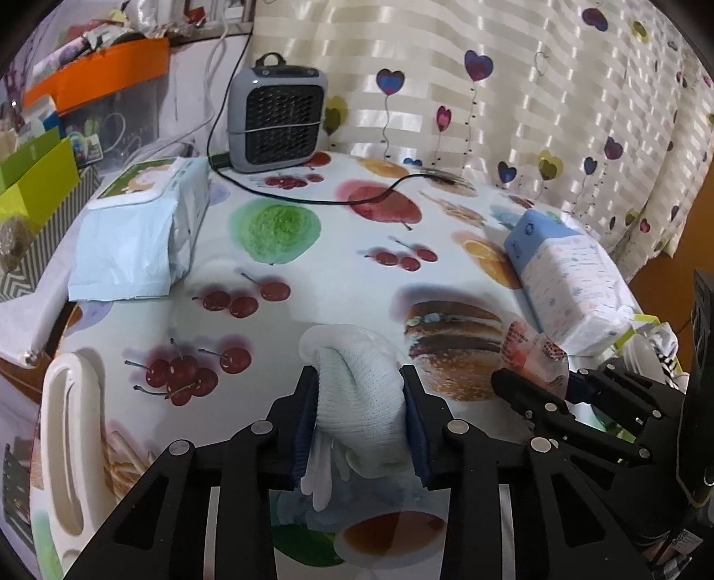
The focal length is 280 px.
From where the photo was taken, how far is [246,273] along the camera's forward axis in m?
0.20

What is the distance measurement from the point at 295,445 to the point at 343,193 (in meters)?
0.28

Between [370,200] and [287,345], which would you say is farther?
[370,200]

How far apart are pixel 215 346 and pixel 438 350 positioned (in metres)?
0.14

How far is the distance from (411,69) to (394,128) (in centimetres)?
11.0

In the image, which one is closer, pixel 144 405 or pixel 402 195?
pixel 144 405

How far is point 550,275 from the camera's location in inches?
7.91

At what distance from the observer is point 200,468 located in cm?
5.8

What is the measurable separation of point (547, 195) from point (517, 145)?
181 millimetres

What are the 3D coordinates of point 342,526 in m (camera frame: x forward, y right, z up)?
(0.099, -0.007, -0.113)

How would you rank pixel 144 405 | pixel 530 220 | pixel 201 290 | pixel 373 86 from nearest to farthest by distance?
pixel 144 405 < pixel 201 290 < pixel 530 220 < pixel 373 86

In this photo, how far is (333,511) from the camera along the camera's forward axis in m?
0.10

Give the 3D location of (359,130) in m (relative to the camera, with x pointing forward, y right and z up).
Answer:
(0.408, 0.005, 0.262)

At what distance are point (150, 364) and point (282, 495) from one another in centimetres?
10.8

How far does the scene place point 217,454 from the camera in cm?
6.5

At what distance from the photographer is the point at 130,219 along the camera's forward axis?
0.424ft

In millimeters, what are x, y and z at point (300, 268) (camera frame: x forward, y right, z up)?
(209, -42, 16)

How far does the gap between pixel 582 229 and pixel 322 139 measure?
404 millimetres

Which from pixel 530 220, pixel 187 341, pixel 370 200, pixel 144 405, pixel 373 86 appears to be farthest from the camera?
pixel 373 86

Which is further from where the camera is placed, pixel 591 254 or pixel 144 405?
pixel 591 254

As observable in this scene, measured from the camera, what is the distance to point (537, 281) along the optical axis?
218 mm

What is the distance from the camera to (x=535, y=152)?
47.2 cm

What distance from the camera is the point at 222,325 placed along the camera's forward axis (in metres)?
0.16
